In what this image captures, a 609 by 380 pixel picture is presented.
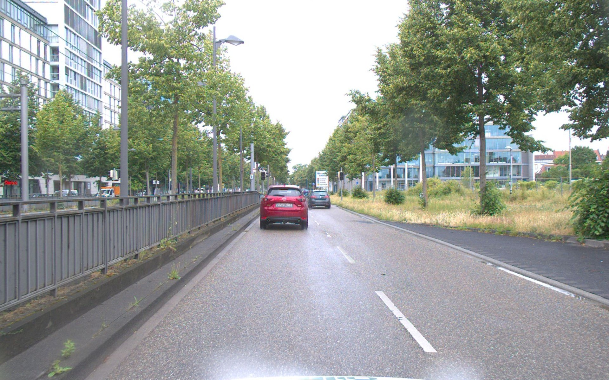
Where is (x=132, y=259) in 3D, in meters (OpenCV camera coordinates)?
(-2.78, 1.09, 8.05)

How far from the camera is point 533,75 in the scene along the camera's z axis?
19731 mm

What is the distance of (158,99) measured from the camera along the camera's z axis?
12.8m

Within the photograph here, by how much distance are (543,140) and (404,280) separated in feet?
57.8

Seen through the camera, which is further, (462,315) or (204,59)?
(204,59)

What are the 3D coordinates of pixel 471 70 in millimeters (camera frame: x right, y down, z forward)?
(7947, -5472, 25181)

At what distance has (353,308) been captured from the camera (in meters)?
6.80

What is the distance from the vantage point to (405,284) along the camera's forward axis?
332 inches

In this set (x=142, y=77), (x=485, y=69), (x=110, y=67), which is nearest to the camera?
(x=142, y=77)

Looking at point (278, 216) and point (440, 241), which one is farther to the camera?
point (278, 216)

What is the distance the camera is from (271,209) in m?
18.4

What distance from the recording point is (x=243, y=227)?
60.7 feet

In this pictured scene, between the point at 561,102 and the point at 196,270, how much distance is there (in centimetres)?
1094

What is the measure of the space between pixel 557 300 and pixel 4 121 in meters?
25.1

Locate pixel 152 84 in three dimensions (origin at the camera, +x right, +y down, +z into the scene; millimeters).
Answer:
(-3505, -2192, 11418)

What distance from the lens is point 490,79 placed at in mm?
23976

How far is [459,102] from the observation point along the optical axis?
23.5m

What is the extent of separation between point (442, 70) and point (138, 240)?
1720cm

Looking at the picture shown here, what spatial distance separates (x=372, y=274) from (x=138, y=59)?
872 cm

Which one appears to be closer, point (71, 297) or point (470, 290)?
point (71, 297)

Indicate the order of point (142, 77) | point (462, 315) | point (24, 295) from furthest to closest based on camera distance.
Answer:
point (142, 77)
point (462, 315)
point (24, 295)

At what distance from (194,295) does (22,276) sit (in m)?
3.06

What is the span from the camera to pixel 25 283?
4549 mm
